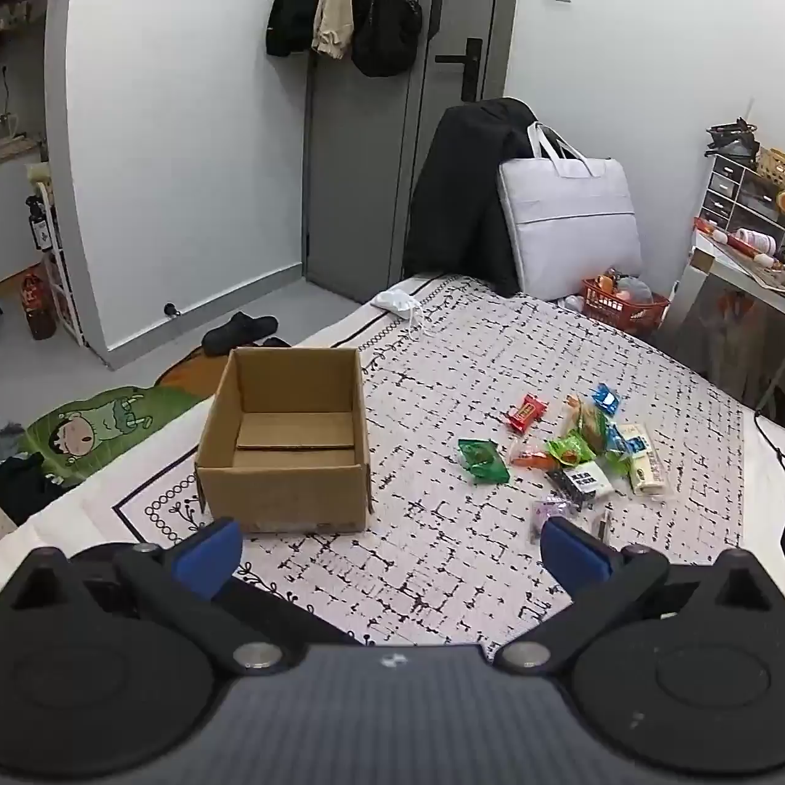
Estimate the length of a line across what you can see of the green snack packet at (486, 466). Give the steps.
Physical size ≈ 5.5 cm
Edge pixels: (474, 440), (494, 483)
Size in the image = √((494 − 474)² + (483 − 440)²) = 47 px
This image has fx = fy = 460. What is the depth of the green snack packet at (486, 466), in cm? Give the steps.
Depth = focal length × physical size / size in the image = 460 × 5.5 / 47 = 53.8 cm
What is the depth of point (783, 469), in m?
0.560
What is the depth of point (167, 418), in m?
1.206
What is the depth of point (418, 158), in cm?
136.3
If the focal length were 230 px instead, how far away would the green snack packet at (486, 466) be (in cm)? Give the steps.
Depth = focal length × physical size / size in the image = 230 × 5.5 / 47 = 26.9 cm
